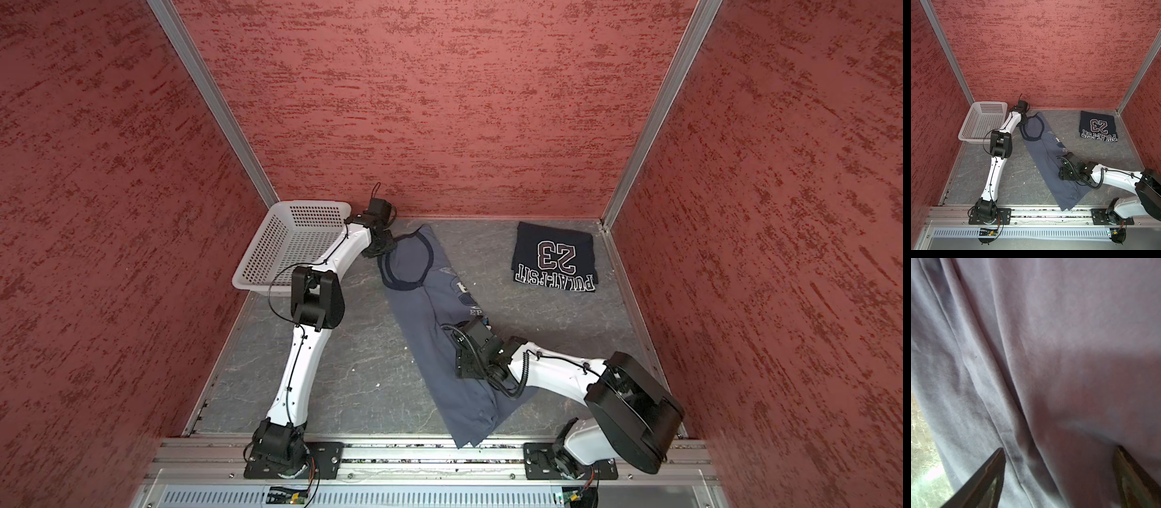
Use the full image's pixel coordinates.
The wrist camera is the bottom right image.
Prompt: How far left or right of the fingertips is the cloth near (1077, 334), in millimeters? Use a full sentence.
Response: To line the gripper up with the cloth near (1077, 334), it needs to move 11 millimeters right.

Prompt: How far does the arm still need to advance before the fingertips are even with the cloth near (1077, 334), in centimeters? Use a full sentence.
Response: The remaining forward travel before the fingers are even with the cloth near (1077, 334) is 2.7 centimeters.

